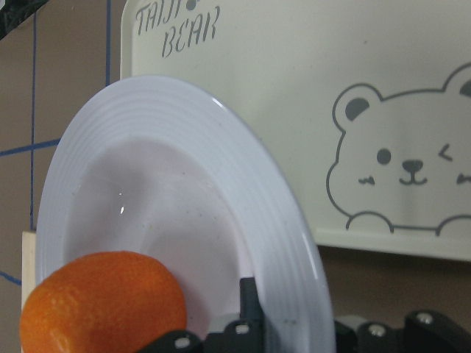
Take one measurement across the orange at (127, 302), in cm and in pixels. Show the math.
Actual span ≈ 7.5 cm
Opposite edges: (26, 302), (184, 302)
Span in pixels = 184 - 26 = 158 px
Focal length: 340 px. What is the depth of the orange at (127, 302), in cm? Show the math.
Depth = focal length * actual span / span in pixels = 340 * 7.5 / 158 = 16.1 cm
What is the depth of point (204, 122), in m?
0.14
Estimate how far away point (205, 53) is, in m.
0.33
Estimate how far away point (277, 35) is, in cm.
27.9
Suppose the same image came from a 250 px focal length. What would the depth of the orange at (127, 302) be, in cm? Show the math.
Depth = focal length * actual span / span in pixels = 250 * 7.5 / 158 = 11.9 cm
